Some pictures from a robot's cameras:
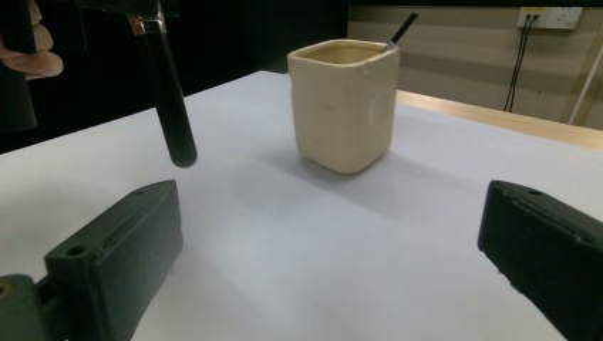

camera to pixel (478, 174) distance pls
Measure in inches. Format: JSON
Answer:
{"value_in": 11.3}
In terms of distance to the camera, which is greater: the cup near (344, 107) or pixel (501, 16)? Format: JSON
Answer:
{"value": "pixel (501, 16)"}
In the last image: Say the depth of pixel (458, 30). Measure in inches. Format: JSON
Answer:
{"value_in": 50.7}
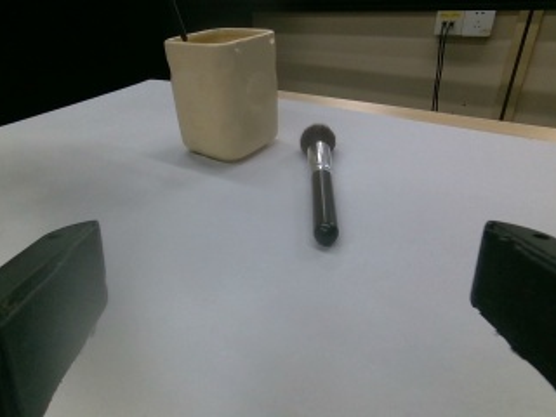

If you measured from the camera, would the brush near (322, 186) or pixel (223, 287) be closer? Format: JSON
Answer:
{"value": "pixel (223, 287)"}
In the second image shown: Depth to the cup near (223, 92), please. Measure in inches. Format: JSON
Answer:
{"value_in": 12.6}
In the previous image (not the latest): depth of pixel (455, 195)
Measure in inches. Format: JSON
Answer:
{"value_in": 10.5}
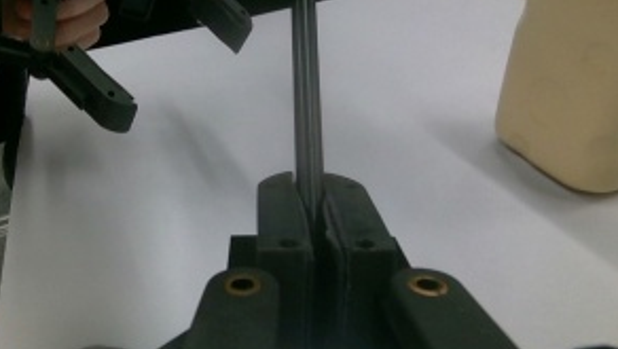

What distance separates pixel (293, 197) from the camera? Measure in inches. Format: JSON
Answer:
{"value_in": 4.0}
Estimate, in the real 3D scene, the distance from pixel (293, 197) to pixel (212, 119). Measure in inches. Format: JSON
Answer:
{"value_in": 10.2}
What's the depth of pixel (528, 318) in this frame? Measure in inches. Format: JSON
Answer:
{"value_in": 8.1}
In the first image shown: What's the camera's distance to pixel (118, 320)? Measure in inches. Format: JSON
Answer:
{"value_in": 2.4}
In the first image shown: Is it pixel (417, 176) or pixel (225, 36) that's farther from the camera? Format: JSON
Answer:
{"value": "pixel (225, 36)"}
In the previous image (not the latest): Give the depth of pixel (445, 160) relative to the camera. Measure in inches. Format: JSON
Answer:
{"value_in": 13.5}
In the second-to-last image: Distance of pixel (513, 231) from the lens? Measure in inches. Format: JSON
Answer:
{"value_in": 3.2}
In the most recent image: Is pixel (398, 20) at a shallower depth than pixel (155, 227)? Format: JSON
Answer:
{"value": false}
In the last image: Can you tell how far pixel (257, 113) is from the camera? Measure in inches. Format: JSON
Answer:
{"value_in": 13.9}
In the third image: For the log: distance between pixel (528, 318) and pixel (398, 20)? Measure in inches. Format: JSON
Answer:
{"value_in": 13.9}
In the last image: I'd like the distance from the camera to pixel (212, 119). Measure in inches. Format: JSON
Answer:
{"value_in": 13.7}
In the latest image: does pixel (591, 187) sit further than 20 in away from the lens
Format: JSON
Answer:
{"value": false}
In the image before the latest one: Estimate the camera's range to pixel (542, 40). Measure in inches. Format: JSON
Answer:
{"value_in": 47.6}
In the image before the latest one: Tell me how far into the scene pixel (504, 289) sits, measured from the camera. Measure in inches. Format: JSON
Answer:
{"value_in": 3.2}
